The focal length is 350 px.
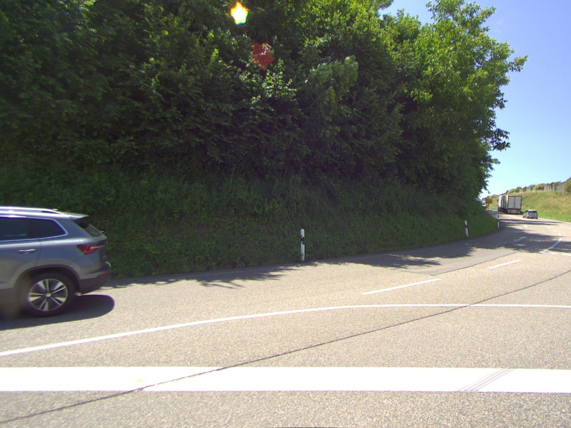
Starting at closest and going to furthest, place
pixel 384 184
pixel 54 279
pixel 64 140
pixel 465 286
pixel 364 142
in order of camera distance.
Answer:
pixel 54 279
pixel 465 286
pixel 64 140
pixel 364 142
pixel 384 184

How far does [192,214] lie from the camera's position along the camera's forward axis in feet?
38.8

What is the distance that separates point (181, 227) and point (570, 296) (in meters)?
10.0

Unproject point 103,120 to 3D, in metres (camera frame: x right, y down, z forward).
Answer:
(-5.54, -2.77, 11.17)

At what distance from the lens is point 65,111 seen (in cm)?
1068

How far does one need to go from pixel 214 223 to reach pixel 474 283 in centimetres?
798

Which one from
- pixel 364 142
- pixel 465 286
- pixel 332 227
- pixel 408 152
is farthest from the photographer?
pixel 408 152

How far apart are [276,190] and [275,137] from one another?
2.01 m

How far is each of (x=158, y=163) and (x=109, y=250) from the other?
6.97m

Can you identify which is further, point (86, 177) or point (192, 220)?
point (192, 220)

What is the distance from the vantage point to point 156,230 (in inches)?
424

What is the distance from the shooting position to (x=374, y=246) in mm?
14554

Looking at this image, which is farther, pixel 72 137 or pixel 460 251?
pixel 460 251

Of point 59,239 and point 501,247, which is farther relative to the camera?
point 501,247

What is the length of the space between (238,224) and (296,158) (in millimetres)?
4774

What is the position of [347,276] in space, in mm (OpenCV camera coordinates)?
(1533, 1479, 8541)

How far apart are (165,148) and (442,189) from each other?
22629mm

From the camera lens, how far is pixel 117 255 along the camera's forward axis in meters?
6.04

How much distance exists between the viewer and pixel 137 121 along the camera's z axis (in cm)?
1154

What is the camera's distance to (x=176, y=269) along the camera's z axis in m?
10.0

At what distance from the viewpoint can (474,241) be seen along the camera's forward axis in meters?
17.2

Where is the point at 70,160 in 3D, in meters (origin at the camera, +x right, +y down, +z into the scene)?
(-6.62, -1.58, 11.32)

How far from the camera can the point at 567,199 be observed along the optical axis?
2382 inches
